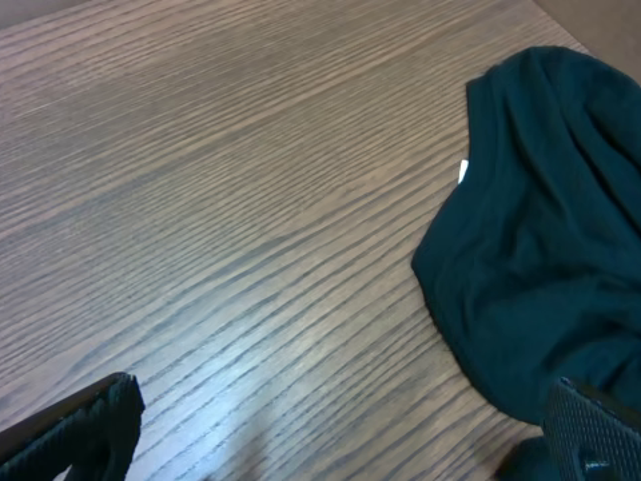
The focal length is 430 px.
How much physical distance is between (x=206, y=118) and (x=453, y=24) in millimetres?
236

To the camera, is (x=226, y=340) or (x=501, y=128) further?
(x=501, y=128)

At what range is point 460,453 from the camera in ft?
0.779

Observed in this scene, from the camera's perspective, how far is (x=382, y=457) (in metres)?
0.234

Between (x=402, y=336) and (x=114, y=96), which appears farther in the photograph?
(x=114, y=96)

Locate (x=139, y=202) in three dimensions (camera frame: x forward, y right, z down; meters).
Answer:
(0.286, -0.117, -0.025)

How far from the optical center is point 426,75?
1.154 feet

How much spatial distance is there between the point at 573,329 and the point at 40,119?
14.64 inches

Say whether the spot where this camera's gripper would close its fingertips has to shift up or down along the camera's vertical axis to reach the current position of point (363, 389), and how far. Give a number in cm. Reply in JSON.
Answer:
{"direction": "down", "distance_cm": 5.1}

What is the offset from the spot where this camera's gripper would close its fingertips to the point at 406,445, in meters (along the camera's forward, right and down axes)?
(0.142, 0.043, 0.079)

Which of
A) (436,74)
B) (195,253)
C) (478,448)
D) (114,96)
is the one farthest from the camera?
(436,74)

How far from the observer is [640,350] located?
0.249 meters

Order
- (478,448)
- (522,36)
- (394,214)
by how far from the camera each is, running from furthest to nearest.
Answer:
(522,36) → (394,214) → (478,448)

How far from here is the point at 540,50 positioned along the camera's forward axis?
1.158ft

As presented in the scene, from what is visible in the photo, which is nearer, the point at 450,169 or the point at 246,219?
the point at 246,219

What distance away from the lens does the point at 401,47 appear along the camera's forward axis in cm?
36.3

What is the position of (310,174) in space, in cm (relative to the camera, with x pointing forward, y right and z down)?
(30.4, -0.6, -4.6)

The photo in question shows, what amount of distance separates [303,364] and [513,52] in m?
0.322

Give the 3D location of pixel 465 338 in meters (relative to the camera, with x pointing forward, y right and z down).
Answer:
(0.251, 0.086, 0.058)

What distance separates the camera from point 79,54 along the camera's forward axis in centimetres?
33.2

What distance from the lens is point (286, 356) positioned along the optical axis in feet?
0.830

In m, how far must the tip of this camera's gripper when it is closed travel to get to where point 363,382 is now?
0.163

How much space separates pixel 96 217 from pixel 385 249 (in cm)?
18.5

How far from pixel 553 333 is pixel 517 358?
2.7 centimetres

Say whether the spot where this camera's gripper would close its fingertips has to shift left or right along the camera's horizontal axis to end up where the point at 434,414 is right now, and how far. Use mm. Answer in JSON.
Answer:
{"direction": "right", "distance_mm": 61}

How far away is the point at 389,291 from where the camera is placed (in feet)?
0.896

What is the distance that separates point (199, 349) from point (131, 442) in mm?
160
